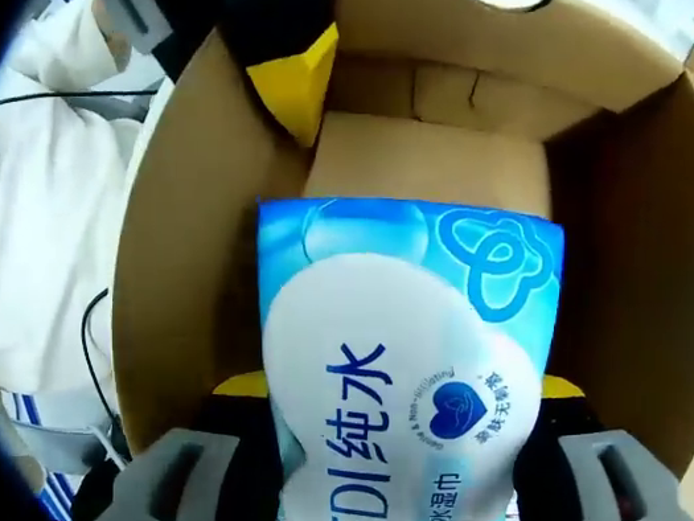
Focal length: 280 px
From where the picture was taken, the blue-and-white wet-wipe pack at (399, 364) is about 6.2 centimeters away.
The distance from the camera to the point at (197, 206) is 6.8 centimeters.
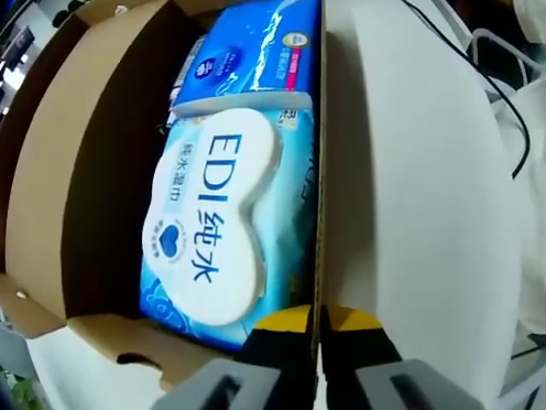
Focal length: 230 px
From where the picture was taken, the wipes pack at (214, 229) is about 10.6 centimeters away.
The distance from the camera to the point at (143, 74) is 15.7 centimeters.
